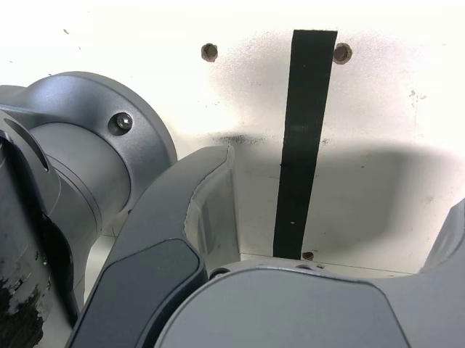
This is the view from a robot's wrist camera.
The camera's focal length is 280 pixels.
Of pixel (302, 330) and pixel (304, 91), pixel (304, 91) is lower.
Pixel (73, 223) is 0.070 m above the table.
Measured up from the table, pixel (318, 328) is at 0.120 m.
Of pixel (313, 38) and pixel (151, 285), pixel (151, 285) is higher.
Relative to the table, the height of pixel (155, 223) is 0.094 m.
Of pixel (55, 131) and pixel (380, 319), pixel (380, 319) is higher.
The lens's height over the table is 0.151 m.
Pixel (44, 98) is 0.017 m above the table.
